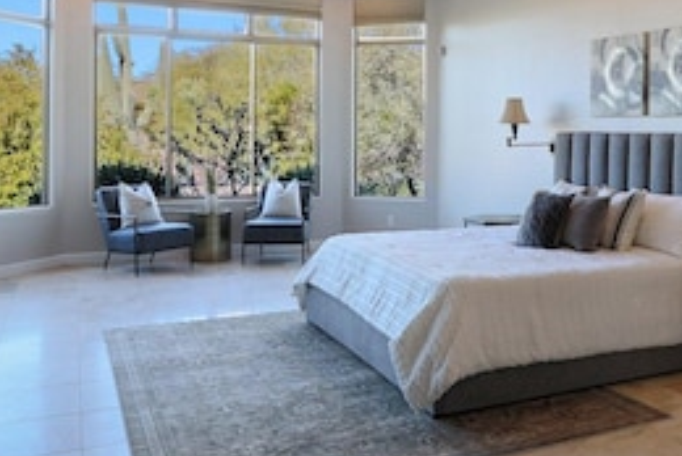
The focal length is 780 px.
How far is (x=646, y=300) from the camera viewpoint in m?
4.05

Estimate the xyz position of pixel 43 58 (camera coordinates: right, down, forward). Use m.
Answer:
(-2.75, -1.65, 7.92)

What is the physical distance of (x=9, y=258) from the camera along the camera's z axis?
25.2 feet

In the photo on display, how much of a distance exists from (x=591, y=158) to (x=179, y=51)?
15.5ft

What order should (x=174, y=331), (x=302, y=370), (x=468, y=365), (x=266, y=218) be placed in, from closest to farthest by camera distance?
(x=468, y=365), (x=302, y=370), (x=174, y=331), (x=266, y=218)

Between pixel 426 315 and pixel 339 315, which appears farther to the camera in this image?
pixel 339 315

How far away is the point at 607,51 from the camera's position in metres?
5.52

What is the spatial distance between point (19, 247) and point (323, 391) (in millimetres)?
4563

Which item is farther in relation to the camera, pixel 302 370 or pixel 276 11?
pixel 276 11

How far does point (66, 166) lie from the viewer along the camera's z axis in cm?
810

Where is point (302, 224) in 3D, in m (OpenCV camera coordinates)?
(-0.32, -0.07, 7.85)

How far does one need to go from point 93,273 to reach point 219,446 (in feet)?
14.4

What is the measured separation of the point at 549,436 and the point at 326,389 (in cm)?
123

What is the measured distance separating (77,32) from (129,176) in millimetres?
1487

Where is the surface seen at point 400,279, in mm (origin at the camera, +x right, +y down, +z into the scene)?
(328, 256, 4164)

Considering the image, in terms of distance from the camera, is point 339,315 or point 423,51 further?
point 423,51

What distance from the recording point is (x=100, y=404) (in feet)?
13.7

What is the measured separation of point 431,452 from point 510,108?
3762 mm

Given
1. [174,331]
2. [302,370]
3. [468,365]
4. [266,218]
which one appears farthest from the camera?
[266,218]

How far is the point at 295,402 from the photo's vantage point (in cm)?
404

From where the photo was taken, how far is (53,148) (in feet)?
26.4

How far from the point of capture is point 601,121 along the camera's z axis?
5672 mm

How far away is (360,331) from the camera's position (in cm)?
456
